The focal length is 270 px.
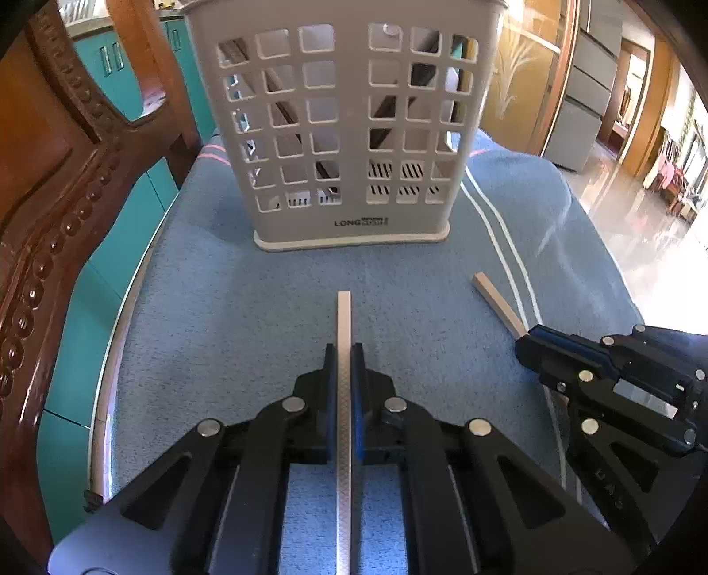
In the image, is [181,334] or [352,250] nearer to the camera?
[181,334]

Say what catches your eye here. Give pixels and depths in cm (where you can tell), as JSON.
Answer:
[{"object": "pale chopstick", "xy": [344, 319], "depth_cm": 13.3}, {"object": "carved wooden chair", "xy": [67, 177]}, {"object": "grey utensil basket", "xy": [350, 128], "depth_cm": 10.4}, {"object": "blue towel", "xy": [221, 310], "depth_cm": 13.7}]

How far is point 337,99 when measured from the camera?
3.63 inches

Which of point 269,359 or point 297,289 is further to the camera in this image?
point 297,289

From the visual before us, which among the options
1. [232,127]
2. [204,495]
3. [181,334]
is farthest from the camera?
[181,334]

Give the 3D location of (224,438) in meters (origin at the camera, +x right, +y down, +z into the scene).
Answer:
(-0.034, 0.044, 0.064)

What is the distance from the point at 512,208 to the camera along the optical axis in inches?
7.25

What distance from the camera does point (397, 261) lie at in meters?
0.159

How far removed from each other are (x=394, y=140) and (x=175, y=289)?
140 millimetres

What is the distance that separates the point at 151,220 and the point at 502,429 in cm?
101.3

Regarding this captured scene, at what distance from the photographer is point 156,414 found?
0.317 ft

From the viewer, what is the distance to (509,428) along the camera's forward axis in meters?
0.097

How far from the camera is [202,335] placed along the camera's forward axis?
4.98 inches

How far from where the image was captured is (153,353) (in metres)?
0.112

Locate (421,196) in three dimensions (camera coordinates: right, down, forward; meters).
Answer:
(0.044, -0.049, 0.139)

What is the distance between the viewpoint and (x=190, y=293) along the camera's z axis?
0.137m

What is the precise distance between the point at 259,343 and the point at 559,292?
0.622ft

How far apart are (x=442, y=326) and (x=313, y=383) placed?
0.247 feet
